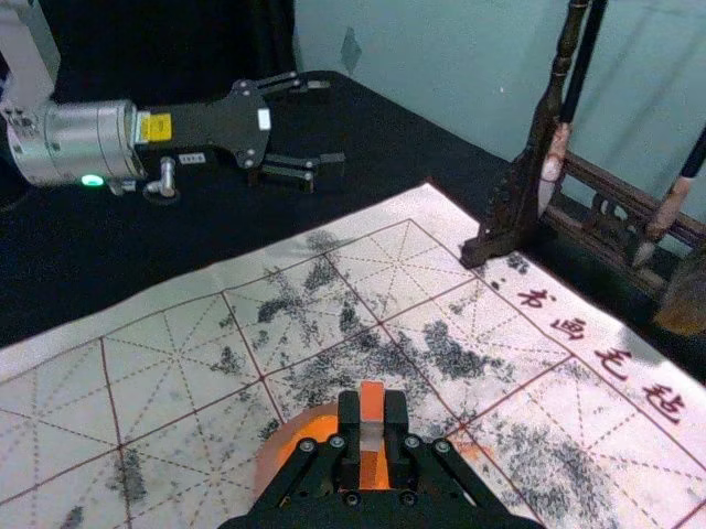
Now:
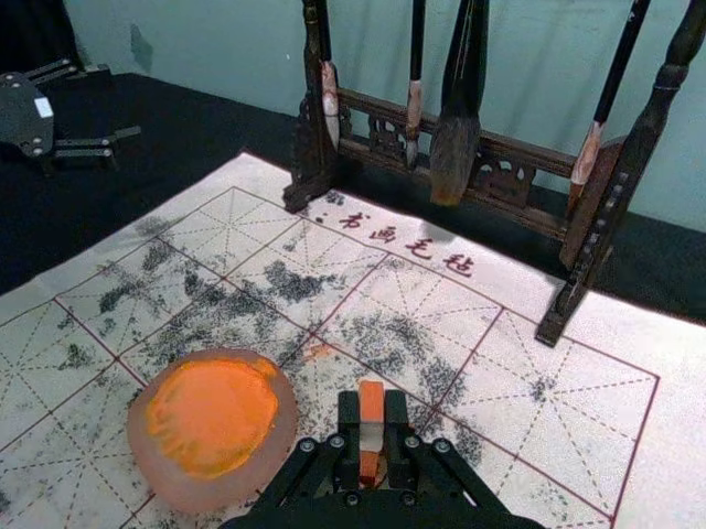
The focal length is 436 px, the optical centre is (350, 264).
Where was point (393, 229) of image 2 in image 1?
[582, 324]
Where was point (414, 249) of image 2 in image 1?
[605, 360]
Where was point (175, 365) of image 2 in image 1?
[317, 413]
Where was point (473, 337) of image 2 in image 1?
[670, 515]
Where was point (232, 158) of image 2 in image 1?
[414, 186]
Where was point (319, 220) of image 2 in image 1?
[495, 286]
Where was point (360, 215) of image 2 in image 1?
[544, 293]
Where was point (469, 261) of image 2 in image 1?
[678, 401]
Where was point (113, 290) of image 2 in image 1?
[273, 300]
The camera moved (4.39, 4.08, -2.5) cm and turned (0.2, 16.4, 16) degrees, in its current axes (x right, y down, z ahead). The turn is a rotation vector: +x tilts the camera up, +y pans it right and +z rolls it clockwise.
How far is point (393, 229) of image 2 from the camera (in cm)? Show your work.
In image 1: (582, 324)
Lens distortion: small
Without the rotation = (582, 324) rotated by (-0.2, -16.4, -16) degrees = (448, 276)
Parallax in x = 448 − 393 = 55 px
Pixels from centre = 448 − 350 = 98 px
Depth = (focal length × move right − pixels from centre × move ahead) ÷ parallax = (436 × 4.39 − 98 × (-2.5)) ÷ 55 = (1914.04 − (-245)) ÷ 55 = 2159.04 ÷ 55 = 39.3 cm
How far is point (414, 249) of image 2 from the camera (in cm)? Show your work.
In image 1: (605, 360)
Lens distortion: small
Without the rotation = (605, 360) rotated by (-0.2, -16.4, -16) degrees = (474, 301)
Parallax in x = 474 − 414 = 60 px
Pixels from centre = 474 − 350 = 124 px
Depth = (focal length × move right − pixels from centre × move ahead) ÷ parallax = (436 × 4.39 − 124 × (-2.5)) ÷ 60 = (1914.04 − (-310)) ÷ 60 = 2224.04 ÷ 60 = 37.1 cm
